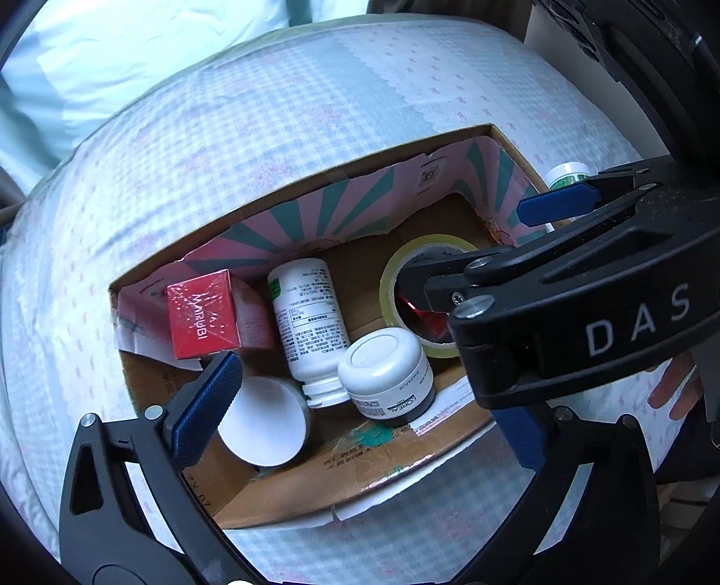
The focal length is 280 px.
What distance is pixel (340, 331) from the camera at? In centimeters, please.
20.4cm
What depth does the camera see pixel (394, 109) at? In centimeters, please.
33.3cm
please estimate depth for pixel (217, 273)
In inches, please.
5.5in
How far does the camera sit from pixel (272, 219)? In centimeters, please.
17.3cm
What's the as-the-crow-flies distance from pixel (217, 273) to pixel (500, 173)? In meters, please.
0.219m
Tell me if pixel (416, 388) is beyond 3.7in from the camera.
Yes
